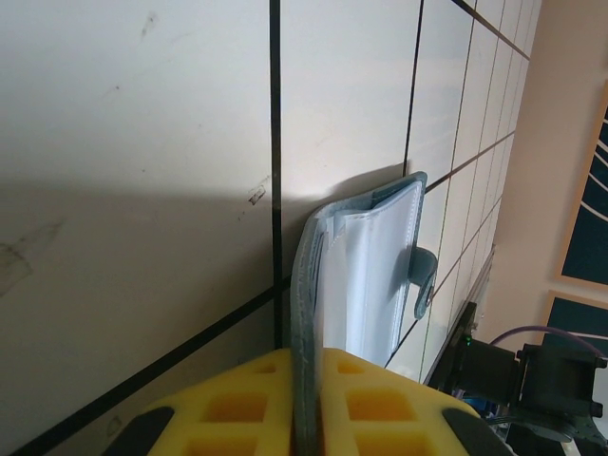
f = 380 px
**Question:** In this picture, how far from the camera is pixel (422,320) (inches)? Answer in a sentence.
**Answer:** In camera coordinates, pixel (422,320) has a depth of 11.3 in.

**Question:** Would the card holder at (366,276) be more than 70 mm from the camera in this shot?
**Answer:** Yes.

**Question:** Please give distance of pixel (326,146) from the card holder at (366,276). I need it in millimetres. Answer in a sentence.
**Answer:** The distance separating pixel (326,146) and the card holder at (366,276) is roughly 59 mm.

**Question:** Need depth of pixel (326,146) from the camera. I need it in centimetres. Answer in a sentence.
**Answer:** The camera is separated from pixel (326,146) by 11.6 cm.

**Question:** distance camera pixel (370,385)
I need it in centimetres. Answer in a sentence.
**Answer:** Pixel (370,385) is at a depth of 7.1 cm.

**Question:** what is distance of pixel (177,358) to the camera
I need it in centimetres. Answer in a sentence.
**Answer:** Relative to the camera, pixel (177,358) sits at a depth of 8.2 cm.

